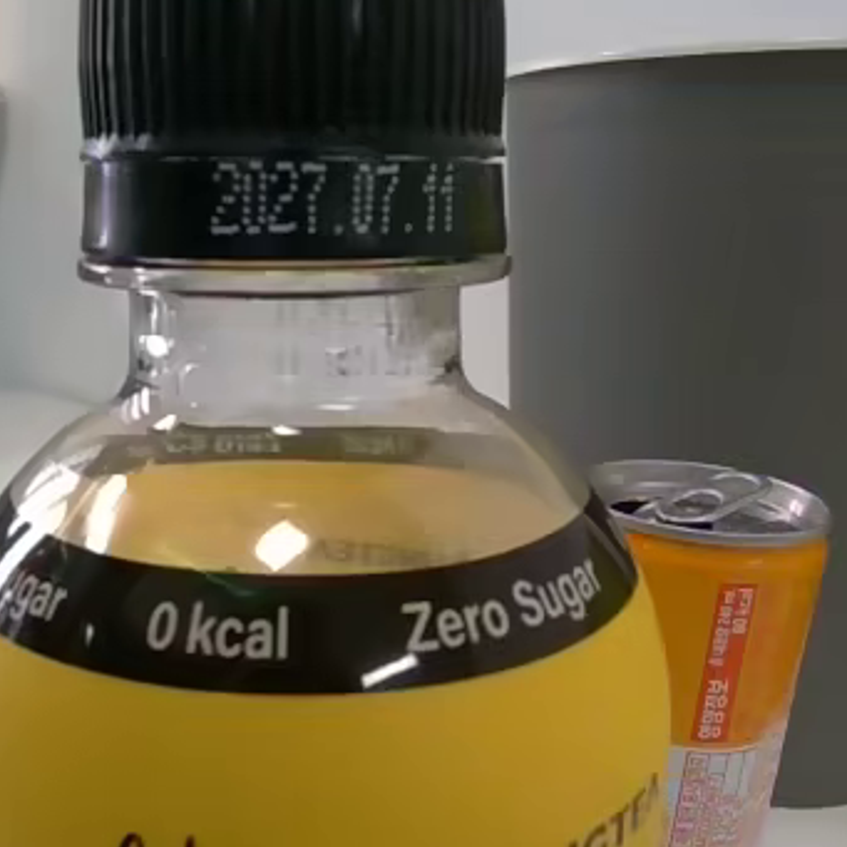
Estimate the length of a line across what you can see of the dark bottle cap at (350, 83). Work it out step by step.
Actual span ~ 3.5 cm
Edge pixels: (83, 90), (503, 80)
Span in pixels = sqrt((503 - 83)**2 + (90 - 80)**2) = 420 px
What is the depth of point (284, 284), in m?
0.08
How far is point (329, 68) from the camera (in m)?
0.07
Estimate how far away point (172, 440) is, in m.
0.08
